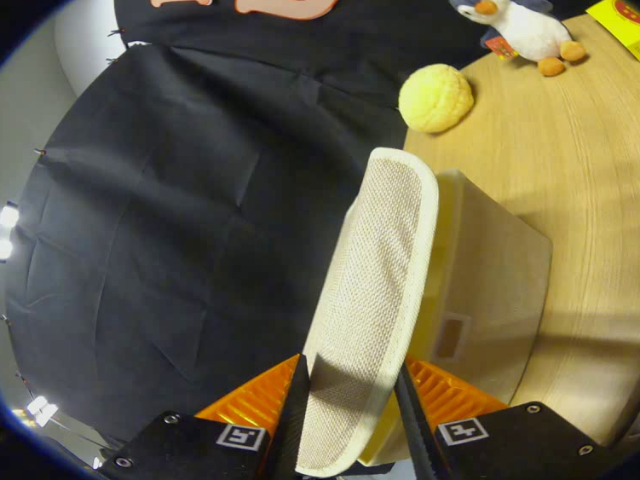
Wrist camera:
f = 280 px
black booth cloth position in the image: (x=175, y=205)
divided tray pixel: Not in the image.
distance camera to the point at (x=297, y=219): 91.0cm.
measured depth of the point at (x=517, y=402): 19.3cm.
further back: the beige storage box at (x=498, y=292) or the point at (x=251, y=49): The point at (x=251, y=49).
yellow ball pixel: (x=435, y=99)
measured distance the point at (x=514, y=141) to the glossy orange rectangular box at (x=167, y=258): No glossy orange rectangular box in view.
